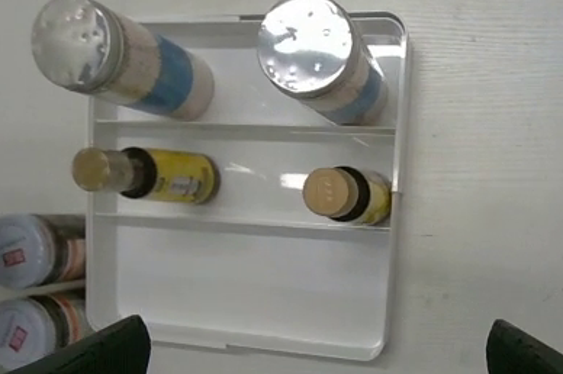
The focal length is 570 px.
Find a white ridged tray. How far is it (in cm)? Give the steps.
Location: (244, 268)
Opposite edges: (233, 346), (255, 18)
Size in pixels = sqrt((255 - 233)^2 + (346 - 18)^2) = 329 px
Physical size ≈ 27.4 cm
Distance = focal length * physical size / size in pixels = 570 * 27.4 / 329 = 47.5 cm
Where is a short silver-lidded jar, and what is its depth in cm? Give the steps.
Location: (315, 57)
Opposite edges: (292, 96), (357, 32)
Size in pixels = sqrt((357 - 292)^2 + (96 - 32)^2) = 91 px
Physical size ≈ 5.1 cm
Distance = focal length * physical size / size in pixels = 570 * 5.1 / 91 = 31.9 cm
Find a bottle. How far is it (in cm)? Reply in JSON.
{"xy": [96, 51], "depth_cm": 34.8}
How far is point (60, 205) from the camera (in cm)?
54.7
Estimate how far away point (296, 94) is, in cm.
33.0
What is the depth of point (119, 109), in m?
0.511
